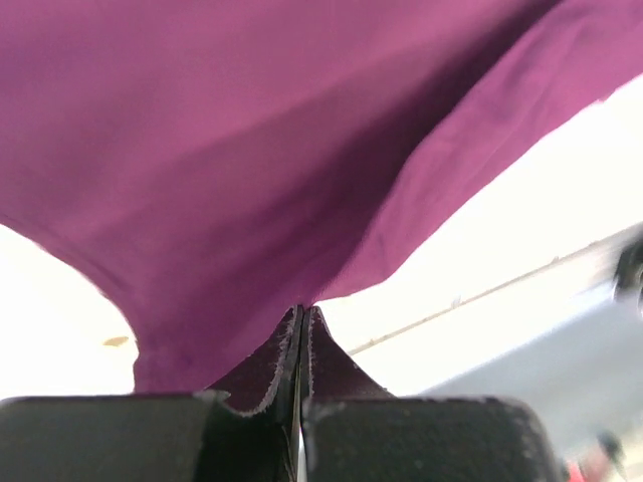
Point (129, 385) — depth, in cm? Roughly 27.5 cm from the viewpoint.
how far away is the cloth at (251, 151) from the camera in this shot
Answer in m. About 0.221 m.
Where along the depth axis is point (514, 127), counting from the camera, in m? Close to 0.268 m.
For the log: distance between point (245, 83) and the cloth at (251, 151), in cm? Close to 3.7 cm.
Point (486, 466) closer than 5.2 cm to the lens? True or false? True.
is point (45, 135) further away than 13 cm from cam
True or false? True.
